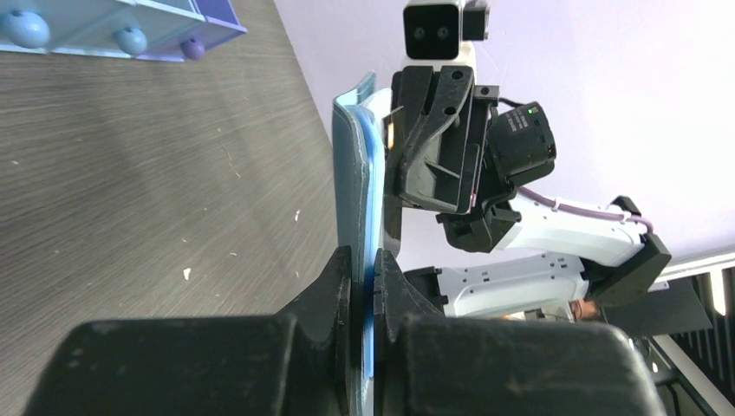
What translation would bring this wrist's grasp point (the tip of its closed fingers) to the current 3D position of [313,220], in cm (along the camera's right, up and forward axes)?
(-7.9, 0.0, 42.2)

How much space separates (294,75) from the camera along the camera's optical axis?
0.682 metres

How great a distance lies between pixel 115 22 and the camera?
23.1cm

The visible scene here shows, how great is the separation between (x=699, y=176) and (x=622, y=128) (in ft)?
0.604

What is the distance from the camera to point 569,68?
68.9 centimetres

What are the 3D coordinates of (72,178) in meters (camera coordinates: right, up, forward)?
(-0.184, 0.019, 0.231)

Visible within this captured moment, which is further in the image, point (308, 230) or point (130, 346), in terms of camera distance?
point (308, 230)

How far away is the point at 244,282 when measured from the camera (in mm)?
365

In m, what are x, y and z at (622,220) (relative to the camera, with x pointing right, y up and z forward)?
(0.302, -0.014, 0.439)

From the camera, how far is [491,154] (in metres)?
0.333

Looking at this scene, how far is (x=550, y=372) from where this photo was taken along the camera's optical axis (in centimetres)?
3.1

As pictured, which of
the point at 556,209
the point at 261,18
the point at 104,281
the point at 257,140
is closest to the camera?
the point at 104,281

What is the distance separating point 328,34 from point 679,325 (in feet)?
3.418

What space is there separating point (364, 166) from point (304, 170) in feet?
1.618

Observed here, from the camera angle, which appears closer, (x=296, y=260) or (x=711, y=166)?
(x=296, y=260)

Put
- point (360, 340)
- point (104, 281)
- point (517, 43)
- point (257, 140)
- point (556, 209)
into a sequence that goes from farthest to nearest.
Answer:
point (517, 43) > point (257, 140) > point (556, 209) > point (104, 281) > point (360, 340)

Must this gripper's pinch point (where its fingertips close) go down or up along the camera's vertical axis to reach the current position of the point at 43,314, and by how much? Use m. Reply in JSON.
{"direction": "down", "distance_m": 0.037}

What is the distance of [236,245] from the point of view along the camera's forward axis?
369 mm

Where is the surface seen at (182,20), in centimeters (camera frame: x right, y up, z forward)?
(-13.4, 13.7, 26.9)

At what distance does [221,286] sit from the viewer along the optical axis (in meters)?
0.332

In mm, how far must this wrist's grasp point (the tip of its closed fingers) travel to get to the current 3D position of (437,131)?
108

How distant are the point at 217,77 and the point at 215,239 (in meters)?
0.203

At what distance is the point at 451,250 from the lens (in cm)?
86.3

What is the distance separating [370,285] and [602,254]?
0.432m

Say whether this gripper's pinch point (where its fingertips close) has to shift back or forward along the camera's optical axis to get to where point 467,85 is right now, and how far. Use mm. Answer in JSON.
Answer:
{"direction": "forward", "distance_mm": 100}

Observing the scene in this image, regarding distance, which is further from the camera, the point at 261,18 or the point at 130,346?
the point at 261,18

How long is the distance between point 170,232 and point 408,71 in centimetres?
22.0
